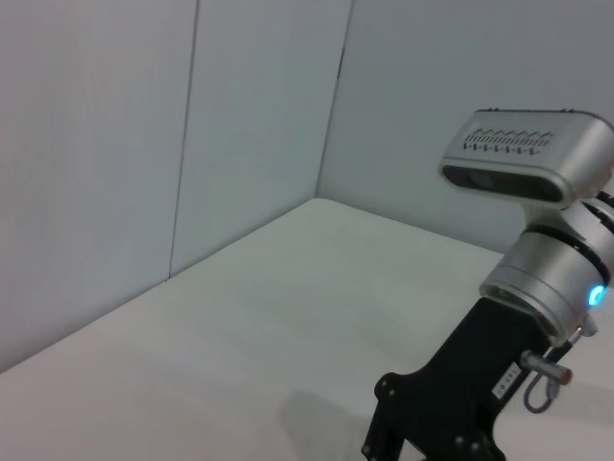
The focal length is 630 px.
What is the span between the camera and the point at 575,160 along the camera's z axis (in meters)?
0.338

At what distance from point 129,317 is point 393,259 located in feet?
1.188

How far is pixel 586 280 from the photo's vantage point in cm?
37.9

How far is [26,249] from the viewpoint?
1.561 feet

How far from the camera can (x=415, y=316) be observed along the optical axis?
27.05 inches

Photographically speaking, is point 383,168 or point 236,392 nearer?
point 236,392

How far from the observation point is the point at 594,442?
1.779ft

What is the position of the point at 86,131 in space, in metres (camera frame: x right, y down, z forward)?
(-0.170, -0.076, 0.492)

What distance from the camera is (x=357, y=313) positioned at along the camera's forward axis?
67.2 cm

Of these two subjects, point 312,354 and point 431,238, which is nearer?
point 312,354

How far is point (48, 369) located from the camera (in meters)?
0.500

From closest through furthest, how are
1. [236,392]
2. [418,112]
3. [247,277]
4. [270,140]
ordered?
[236,392] < [247,277] < [270,140] < [418,112]

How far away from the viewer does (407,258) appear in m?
0.830

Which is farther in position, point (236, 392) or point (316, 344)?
point (316, 344)

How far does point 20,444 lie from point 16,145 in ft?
0.661

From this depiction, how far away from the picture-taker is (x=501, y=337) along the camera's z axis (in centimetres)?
37.4

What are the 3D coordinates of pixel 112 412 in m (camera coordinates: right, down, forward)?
(-0.143, 0.134, 0.470)

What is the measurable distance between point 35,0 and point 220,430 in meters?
0.323

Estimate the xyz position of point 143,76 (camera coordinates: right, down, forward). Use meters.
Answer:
(-0.136, -0.128, 0.532)

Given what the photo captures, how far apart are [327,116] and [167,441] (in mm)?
598

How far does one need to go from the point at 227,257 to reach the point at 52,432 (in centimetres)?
32.7

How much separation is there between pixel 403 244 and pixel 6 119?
56.4 centimetres

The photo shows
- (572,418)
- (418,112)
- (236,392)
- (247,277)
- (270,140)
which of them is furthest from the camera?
(418,112)
